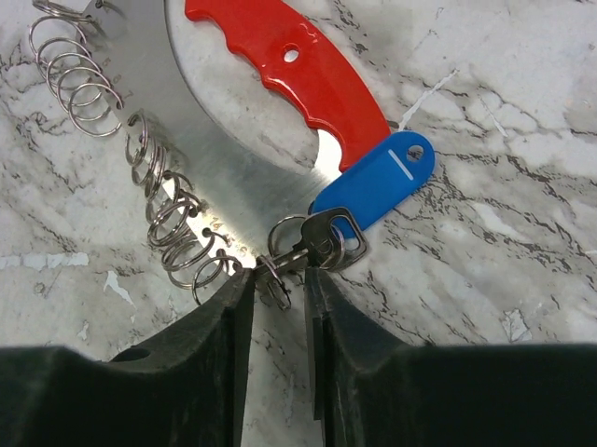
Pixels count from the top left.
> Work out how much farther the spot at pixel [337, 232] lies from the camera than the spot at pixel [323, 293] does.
Around 3.2 cm
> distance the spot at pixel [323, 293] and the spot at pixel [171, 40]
Around 13.2 cm
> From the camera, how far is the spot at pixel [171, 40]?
Around 17.5 cm
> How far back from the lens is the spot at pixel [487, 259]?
Around 14.1 cm
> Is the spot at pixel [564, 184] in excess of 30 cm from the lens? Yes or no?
No
